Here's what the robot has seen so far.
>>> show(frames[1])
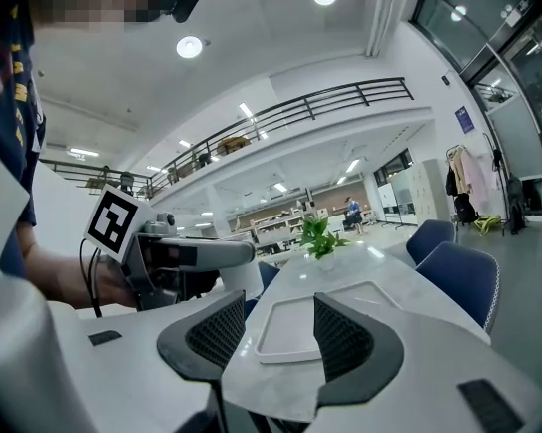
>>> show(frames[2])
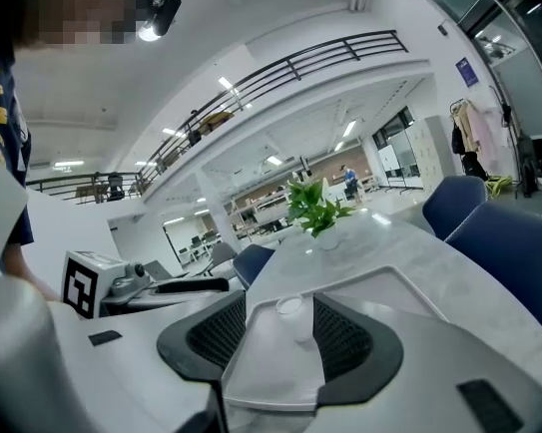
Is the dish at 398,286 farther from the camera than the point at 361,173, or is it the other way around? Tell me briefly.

The point at 361,173 is deeper.

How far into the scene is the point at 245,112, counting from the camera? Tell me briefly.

About 238 centimetres from the camera.

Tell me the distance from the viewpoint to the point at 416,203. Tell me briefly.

That's 264 centimetres.

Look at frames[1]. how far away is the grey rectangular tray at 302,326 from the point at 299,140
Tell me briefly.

Approximately 297 centimetres.

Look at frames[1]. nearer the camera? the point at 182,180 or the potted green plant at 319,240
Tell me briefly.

The potted green plant at 319,240 is closer to the camera.

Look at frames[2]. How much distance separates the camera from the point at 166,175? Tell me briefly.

313 centimetres.

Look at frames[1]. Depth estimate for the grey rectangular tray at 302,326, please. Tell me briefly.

37 centimetres.

